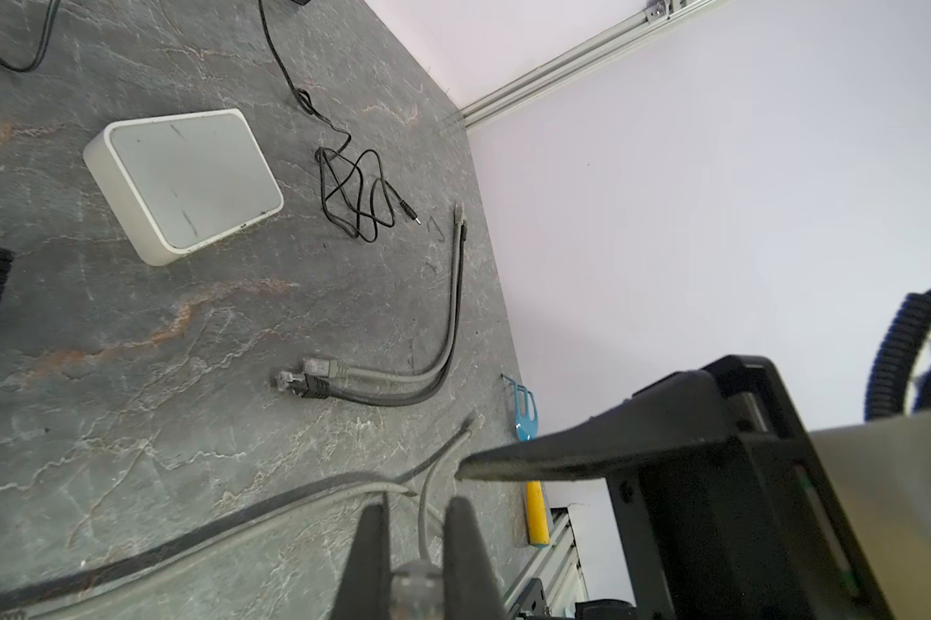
The axial distance from the jaws to the small white box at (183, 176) is 186 mm.
Lining my fingers up with the small white box takes a sideways move of 122 mm to the left.
